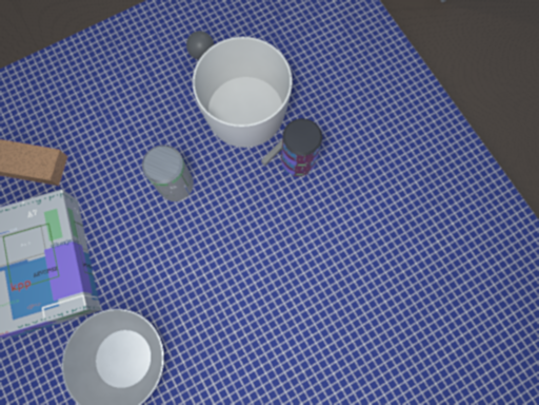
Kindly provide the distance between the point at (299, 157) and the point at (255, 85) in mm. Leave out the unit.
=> 228
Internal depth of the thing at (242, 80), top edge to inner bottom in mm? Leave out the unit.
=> 117
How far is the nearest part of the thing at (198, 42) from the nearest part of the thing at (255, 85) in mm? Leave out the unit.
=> 49
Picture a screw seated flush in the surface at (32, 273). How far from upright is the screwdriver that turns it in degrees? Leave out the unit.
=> 0
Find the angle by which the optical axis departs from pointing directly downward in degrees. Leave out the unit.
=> 15
